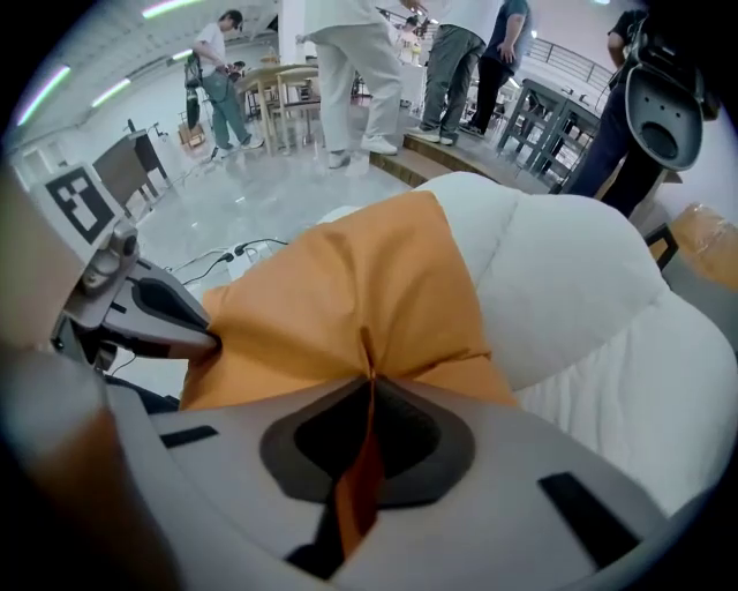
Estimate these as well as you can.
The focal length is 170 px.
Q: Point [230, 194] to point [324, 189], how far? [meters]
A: Roughly 0.668 meters in a straight line.
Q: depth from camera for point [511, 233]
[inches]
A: 7.8 inches from the camera.
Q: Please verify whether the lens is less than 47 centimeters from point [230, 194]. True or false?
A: false
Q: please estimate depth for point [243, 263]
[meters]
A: 0.568 meters or so.
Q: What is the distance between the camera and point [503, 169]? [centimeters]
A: I'd say 95.1 centimeters.
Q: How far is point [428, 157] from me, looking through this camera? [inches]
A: 42.3 inches or so.
